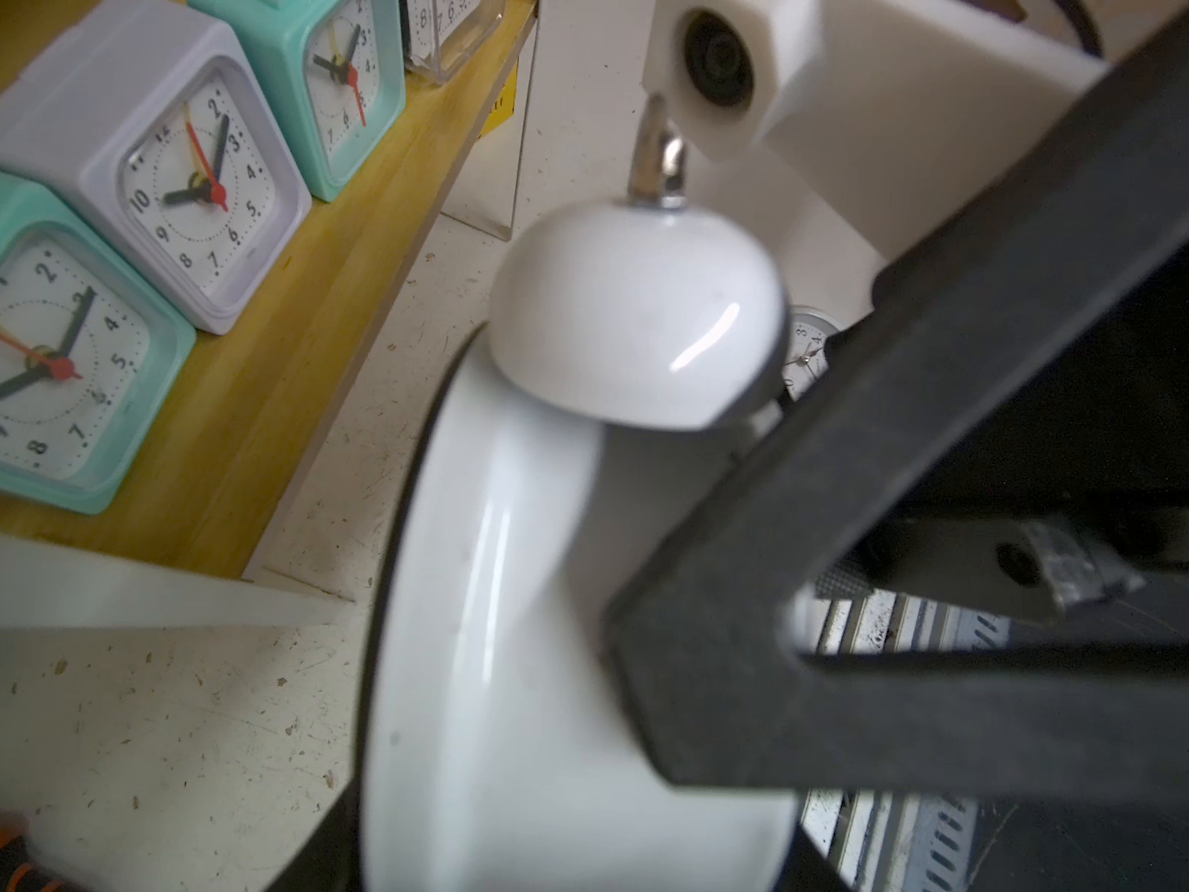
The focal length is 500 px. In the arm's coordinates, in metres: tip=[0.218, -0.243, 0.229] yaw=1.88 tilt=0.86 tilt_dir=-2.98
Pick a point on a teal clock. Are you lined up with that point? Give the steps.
Teal clock: pixel (21, 351)
Going straight down, the gripper lands at: (496, 681)
Error right in the picture ≈ -0.126 m
Error up in the picture ≈ 0.074 m
Picture right, in the arm's axes = (cos(yaw), sin(yaw)) = (cos(1.88), sin(1.88)) = (-0.304, 0.953)
Picture up, in the arm's axes = (-sin(yaw), cos(yaw)) = (-0.953, -0.304)
Move = error right × picture right + error up × picture up = -0.126 × (-0.304, 0.953) + 0.074 × (-0.953, -0.304) = (-0.032, -0.143) m
Goal = tip + move = (0.218, -0.243) + (-0.032, -0.143) = (0.186, -0.386) m
Distance to move = √((-0.032)² + (-0.143)²) = 0.147 m
Lined up (within 0.02 m)? 0.147 ≥ 0.02, so no
